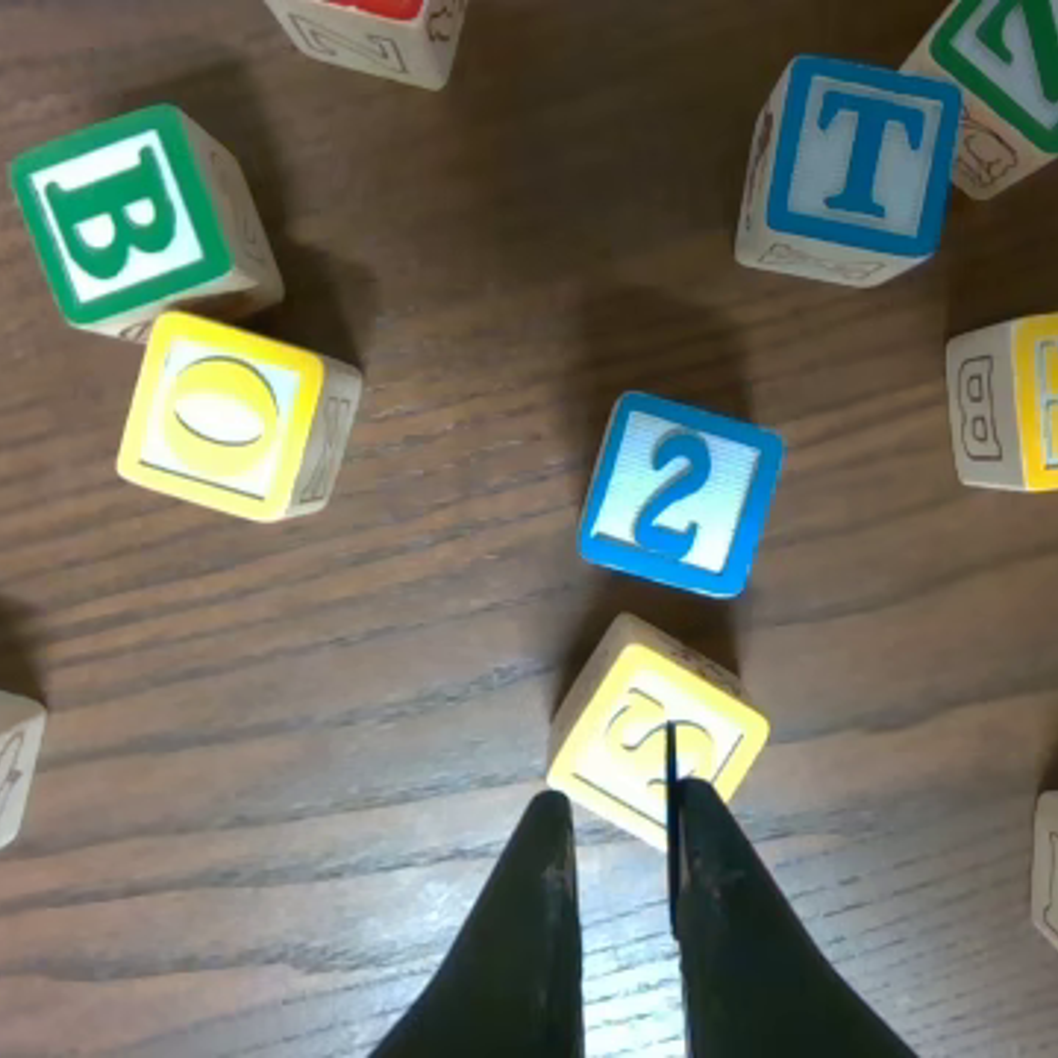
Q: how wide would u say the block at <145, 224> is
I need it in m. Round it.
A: 0.04
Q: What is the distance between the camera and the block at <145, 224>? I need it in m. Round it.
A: 0.16
